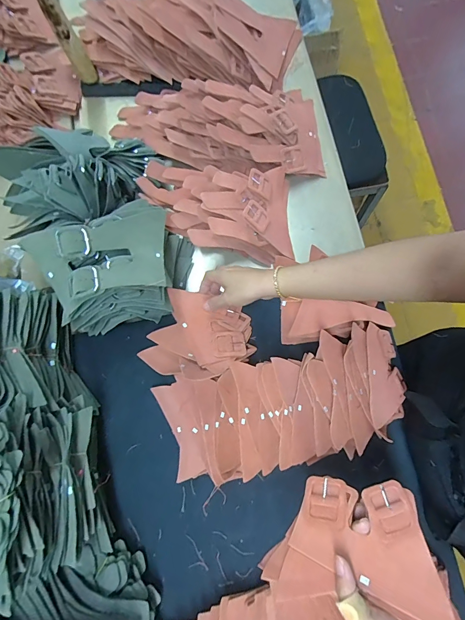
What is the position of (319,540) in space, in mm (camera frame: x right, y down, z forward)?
(94, 249, 343)

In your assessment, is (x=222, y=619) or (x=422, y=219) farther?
(x=422, y=219)

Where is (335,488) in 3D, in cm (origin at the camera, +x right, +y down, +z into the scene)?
(11.9, 20.6, 36.8)

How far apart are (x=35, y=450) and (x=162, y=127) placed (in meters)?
0.585

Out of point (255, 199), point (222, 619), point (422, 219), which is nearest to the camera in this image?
point (222, 619)

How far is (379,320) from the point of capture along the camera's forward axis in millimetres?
541

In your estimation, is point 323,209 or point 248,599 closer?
point 248,599

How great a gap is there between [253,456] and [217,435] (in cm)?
6.0

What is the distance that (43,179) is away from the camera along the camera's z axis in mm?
568

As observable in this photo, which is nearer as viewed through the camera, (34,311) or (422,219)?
(34,311)

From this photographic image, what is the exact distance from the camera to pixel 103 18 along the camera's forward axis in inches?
26.74

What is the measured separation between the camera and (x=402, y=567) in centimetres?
30.9

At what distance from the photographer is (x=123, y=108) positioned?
0.734m

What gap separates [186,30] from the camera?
64.7cm

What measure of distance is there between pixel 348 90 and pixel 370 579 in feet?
3.654

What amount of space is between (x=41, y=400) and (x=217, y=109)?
0.554 meters

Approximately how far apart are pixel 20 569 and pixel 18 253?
42.8 cm

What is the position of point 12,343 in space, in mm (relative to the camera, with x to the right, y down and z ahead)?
(-293, 47, 466)

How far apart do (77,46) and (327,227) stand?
0.571 m

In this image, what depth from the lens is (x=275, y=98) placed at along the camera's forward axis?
66.7 centimetres

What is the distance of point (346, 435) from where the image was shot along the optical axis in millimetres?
463

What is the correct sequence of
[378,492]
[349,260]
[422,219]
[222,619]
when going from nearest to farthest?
[378,492] → [349,260] → [222,619] → [422,219]

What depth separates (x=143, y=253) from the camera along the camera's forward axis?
0.517 m
